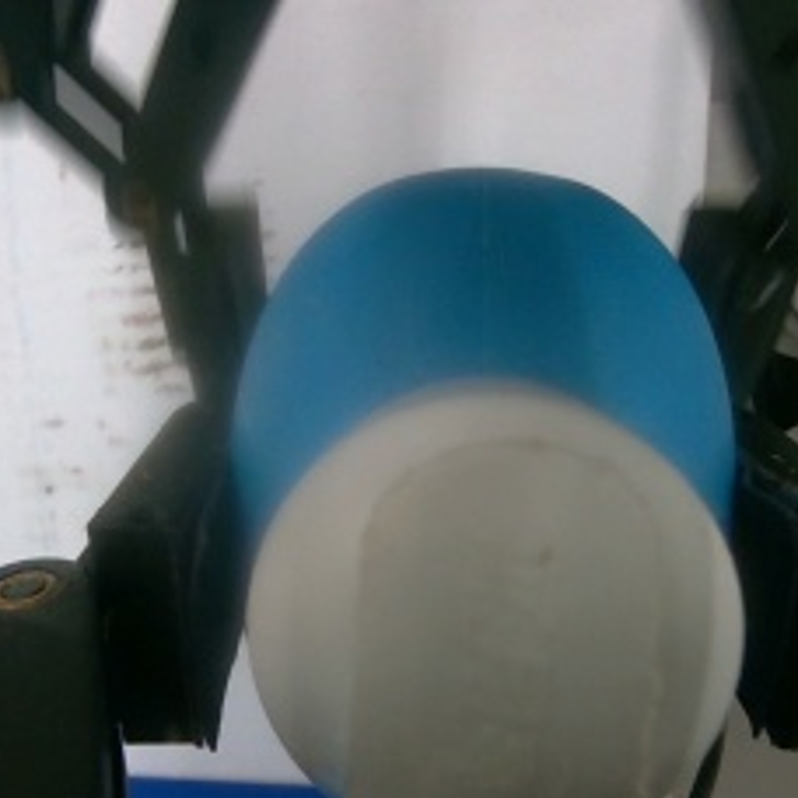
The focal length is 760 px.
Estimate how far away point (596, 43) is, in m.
0.309
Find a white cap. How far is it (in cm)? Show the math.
Location: (495, 610)
Edge pixels: (250, 610), (740, 610)
Span in the image = 740 − 250 = 490 px
True span ≈ 4.3 cm
Distance from the camera = focal length × true span ÷ span in the image = 760 × 4.3 ÷ 490 = 6.7 cm
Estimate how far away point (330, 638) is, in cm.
6.5
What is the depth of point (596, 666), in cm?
6.4
